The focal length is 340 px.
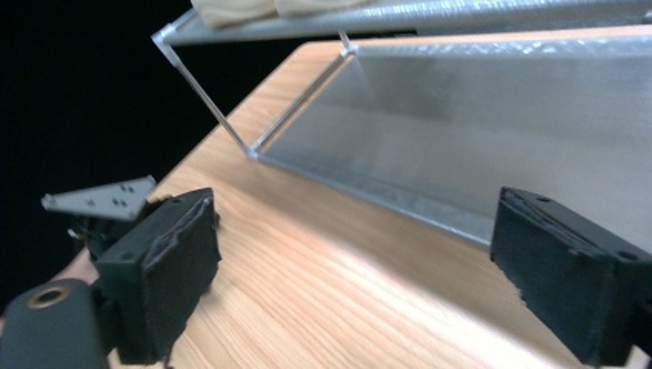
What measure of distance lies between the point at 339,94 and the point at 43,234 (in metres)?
0.757

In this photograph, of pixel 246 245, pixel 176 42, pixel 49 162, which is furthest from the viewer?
pixel 49 162

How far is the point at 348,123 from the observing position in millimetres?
453

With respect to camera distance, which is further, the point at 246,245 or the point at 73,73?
the point at 73,73

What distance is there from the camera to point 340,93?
1.678ft

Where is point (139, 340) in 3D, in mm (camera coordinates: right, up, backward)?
(-36, -30, -64)

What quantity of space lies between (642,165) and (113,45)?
985 mm

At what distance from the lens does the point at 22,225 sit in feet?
2.404

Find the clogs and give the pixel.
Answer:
[254, 6]

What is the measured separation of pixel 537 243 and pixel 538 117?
0.998 ft

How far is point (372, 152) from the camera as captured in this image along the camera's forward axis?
39.5 cm

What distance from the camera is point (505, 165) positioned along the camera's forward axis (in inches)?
12.01

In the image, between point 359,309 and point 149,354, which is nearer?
point 149,354

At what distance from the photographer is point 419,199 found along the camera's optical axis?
0.324m

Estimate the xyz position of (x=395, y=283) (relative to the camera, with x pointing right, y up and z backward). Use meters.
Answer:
(0.060, -0.084, -0.283)

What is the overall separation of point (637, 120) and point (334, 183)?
27.9 cm

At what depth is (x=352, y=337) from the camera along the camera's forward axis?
27.1 cm

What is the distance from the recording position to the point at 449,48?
18.02 inches
